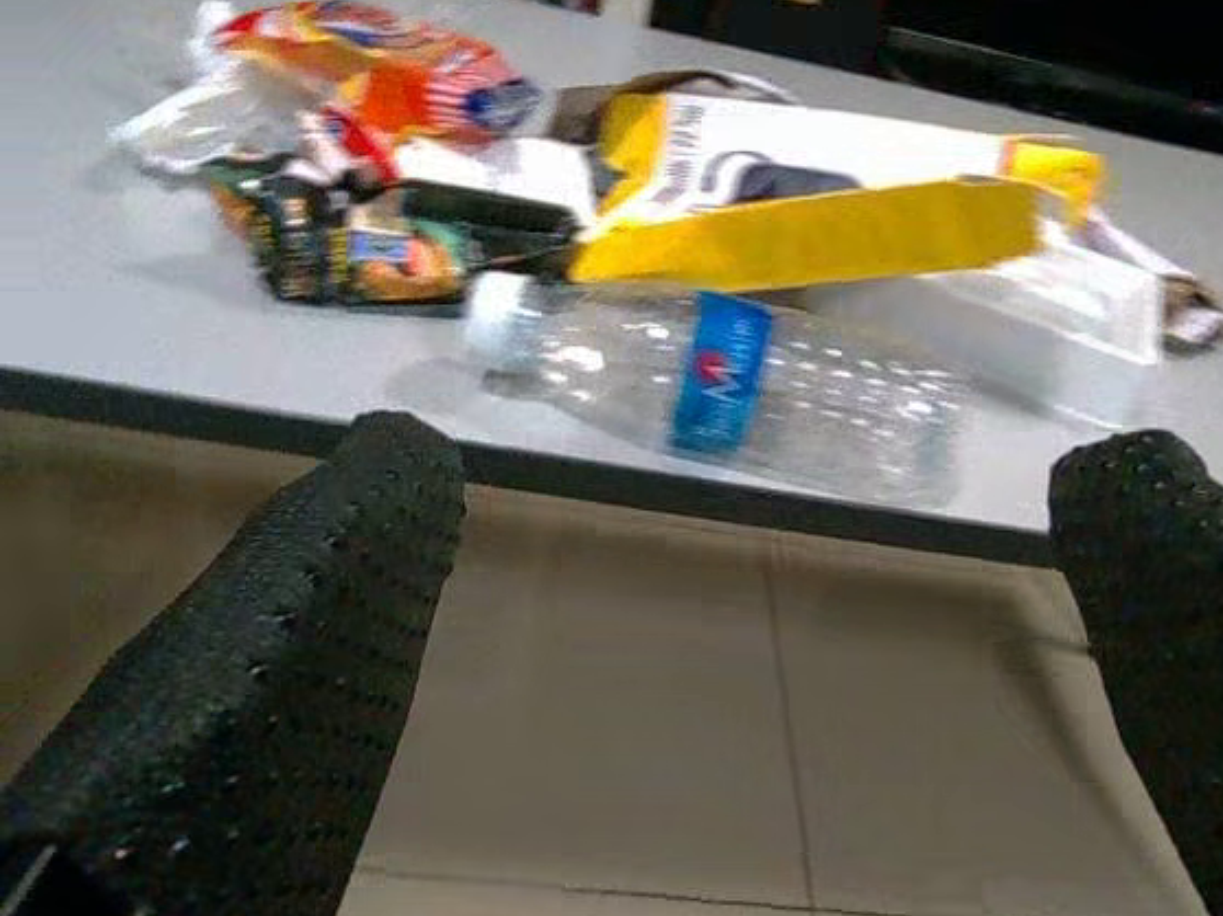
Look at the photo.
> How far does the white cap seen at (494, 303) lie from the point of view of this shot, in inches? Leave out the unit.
10.8
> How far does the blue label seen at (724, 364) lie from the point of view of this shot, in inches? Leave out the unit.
10.3
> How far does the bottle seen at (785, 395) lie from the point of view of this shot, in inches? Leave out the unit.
11.1
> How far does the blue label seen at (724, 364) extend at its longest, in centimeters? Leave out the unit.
4.8
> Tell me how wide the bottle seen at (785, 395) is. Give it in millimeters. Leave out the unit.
50
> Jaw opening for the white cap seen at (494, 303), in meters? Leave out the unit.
0.017
